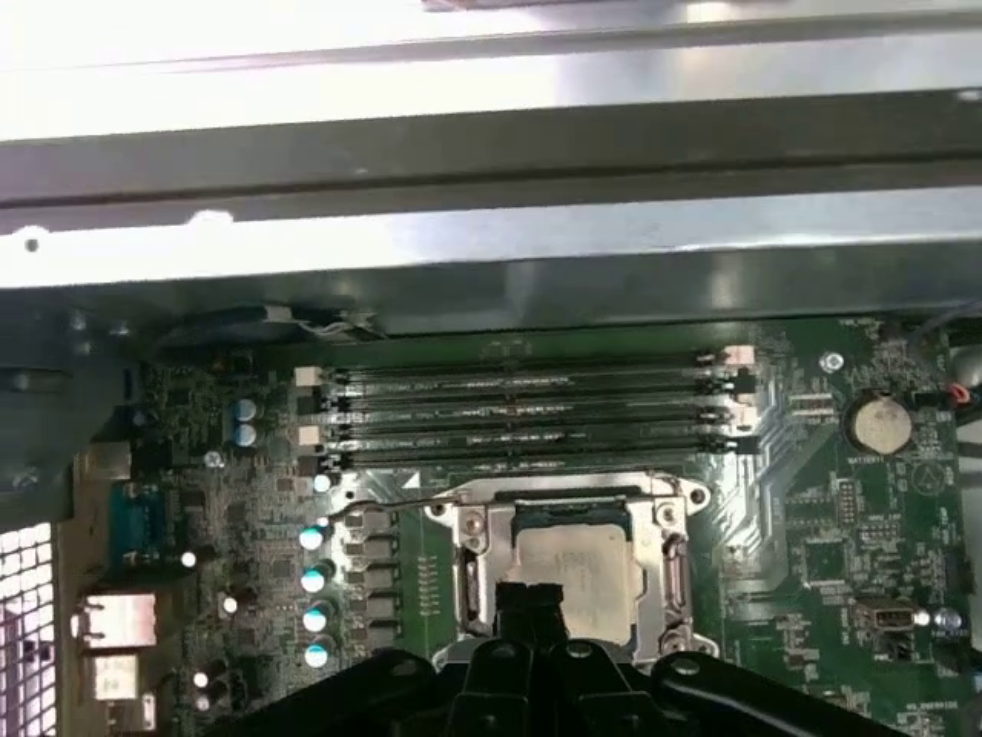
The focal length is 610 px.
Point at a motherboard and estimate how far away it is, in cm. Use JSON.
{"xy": [734, 492], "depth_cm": 22.0}
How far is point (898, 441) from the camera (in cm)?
21.3
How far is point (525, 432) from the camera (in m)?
0.221
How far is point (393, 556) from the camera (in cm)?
22.0
